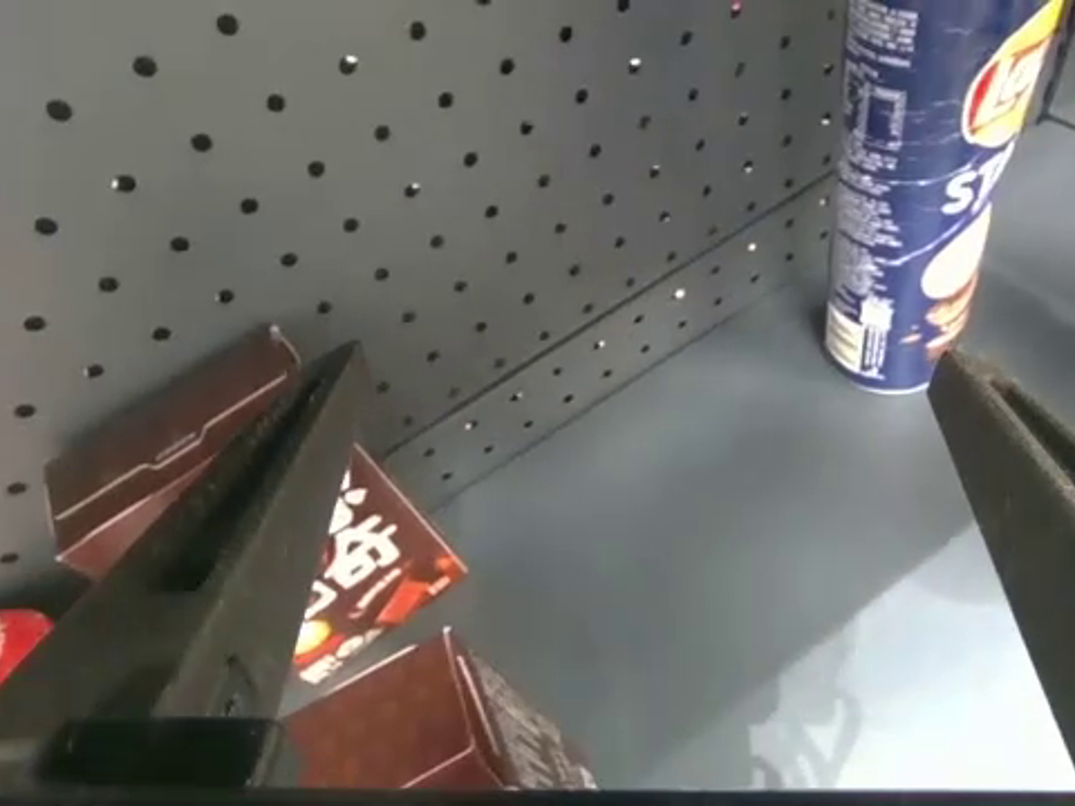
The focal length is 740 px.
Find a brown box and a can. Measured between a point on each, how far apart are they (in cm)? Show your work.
Brown box: pixel (126, 471), depth ~ 23.3 cm
Can: pixel (946, 57), depth ~ 22.3 cm
Gap across the image ~ 28.4 cm
Depth gap = 23.3 - 22.3 = 1.0 cm
Distance = sqrt(gap across the image**2 + depth gap**2) = sqrt(28.4**2 + 1.0**2) = 28.4 cm
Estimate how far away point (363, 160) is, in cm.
24.8
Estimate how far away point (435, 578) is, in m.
0.334
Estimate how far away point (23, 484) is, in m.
0.258
